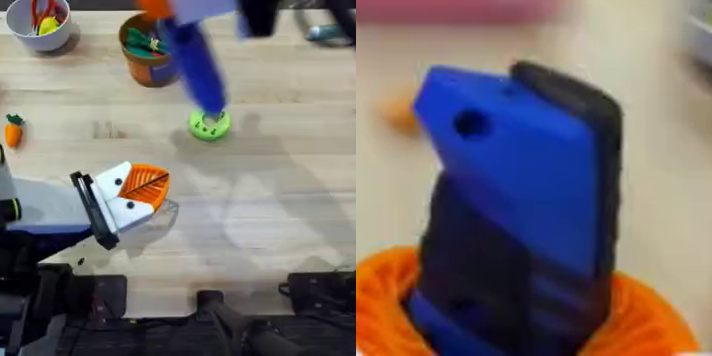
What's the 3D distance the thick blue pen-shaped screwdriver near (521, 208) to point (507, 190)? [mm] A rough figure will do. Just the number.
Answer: 5
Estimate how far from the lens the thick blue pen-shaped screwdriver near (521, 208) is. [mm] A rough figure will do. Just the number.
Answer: 150
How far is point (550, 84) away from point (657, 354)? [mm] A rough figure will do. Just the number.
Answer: 54
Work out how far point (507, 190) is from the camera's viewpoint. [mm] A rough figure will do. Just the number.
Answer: 150
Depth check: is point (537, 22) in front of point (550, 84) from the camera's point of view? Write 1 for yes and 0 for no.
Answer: 0
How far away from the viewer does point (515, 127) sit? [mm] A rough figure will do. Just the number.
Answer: 146
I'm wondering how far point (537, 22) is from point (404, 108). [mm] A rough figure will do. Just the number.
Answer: 158
